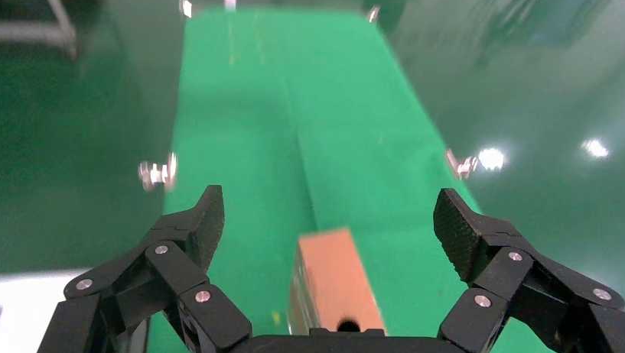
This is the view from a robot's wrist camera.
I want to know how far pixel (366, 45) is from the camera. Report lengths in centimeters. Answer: Roughly 96.6cm.
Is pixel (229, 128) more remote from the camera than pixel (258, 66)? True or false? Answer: False.
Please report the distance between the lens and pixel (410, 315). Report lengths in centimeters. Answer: Roughly 50.3cm.
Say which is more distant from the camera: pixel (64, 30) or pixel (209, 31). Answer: Pixel (64, 30).
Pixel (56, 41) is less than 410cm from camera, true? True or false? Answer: True.
